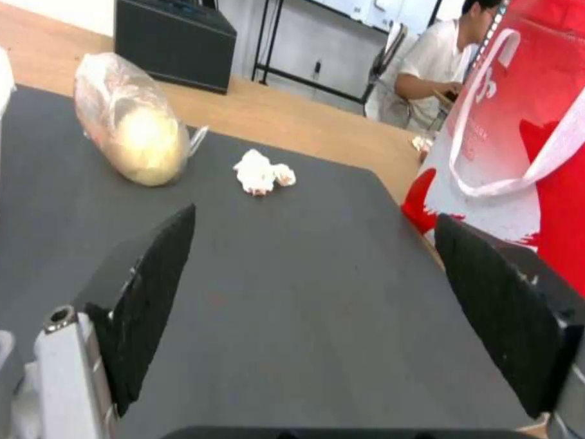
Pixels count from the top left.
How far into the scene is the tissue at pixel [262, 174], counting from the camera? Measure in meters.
0.414 m.

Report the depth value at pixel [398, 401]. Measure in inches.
10.8 in.

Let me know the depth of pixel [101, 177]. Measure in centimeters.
33.1 cm.

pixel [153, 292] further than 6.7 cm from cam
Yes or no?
Yes.

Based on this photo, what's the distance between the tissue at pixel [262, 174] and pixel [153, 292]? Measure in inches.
12.8 in.

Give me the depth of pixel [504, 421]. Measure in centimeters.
30.0 cm.

